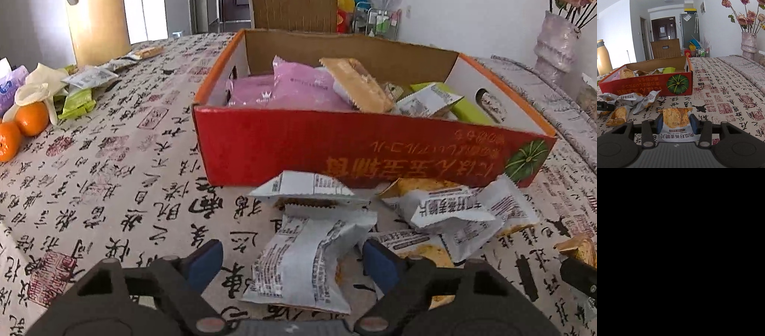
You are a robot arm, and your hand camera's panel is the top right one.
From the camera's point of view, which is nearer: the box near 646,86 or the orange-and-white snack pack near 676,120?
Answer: The orange-and-white snack pack is in front.
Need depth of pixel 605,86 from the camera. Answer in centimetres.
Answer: 25.1 centimetres or so.
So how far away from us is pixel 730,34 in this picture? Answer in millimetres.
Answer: Looks like 990 millimetres.
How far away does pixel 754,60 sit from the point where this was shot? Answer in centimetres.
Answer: 56.7 centimetres, roughly.
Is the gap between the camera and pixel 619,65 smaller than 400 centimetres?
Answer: Yes
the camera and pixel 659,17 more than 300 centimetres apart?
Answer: Yes
